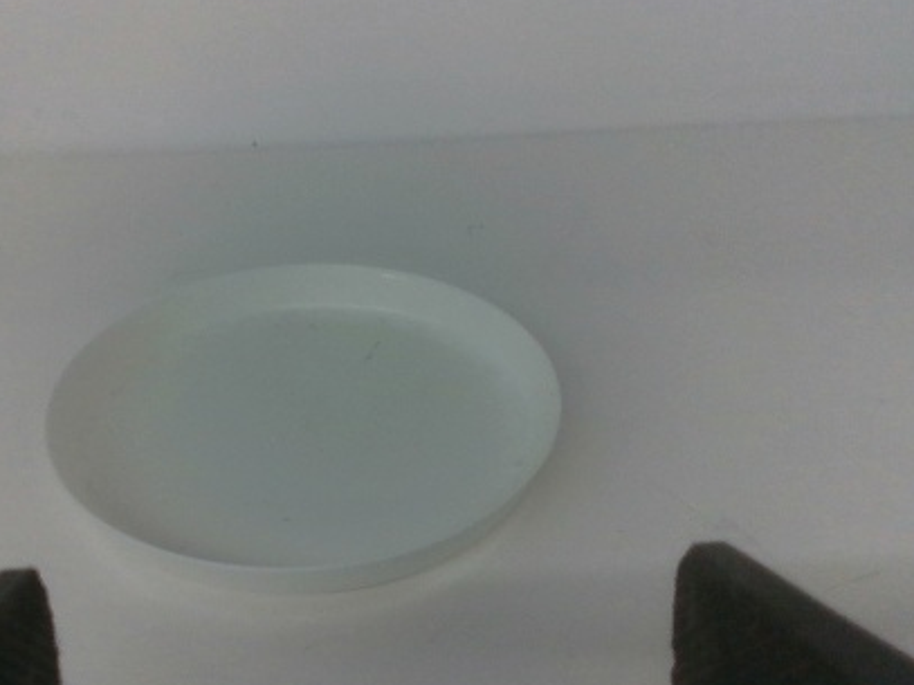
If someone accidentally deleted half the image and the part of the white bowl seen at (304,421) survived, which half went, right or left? right
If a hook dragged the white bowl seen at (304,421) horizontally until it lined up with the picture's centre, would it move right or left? right
